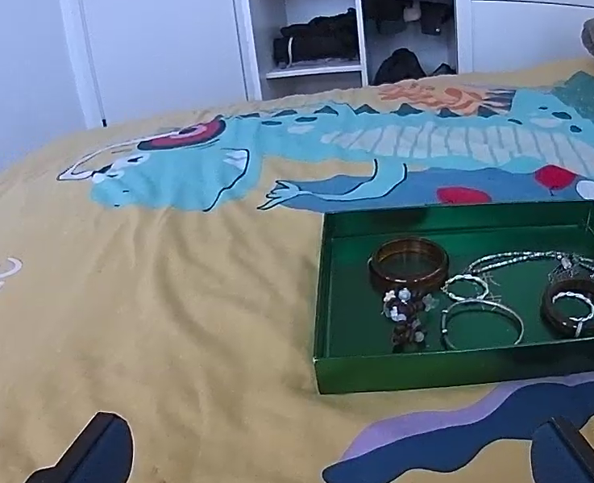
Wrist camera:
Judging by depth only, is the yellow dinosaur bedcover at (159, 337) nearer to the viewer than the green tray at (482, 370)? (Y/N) N.
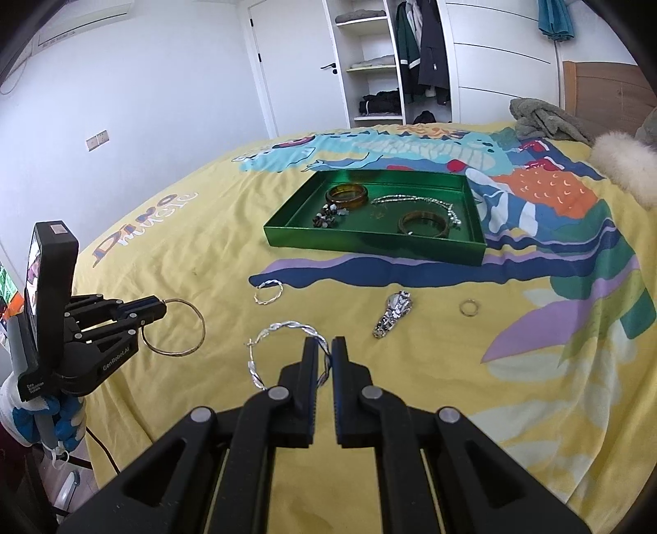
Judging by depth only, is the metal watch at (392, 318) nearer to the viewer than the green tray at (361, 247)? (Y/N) Y.
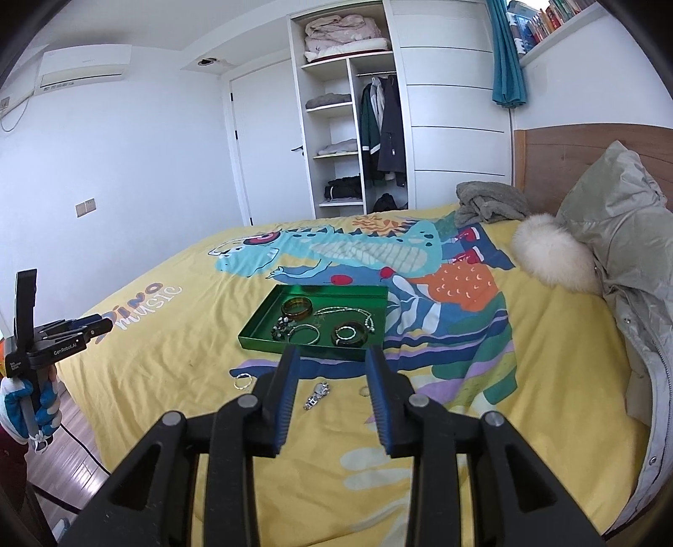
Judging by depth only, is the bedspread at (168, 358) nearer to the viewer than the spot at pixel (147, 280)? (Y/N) Y.
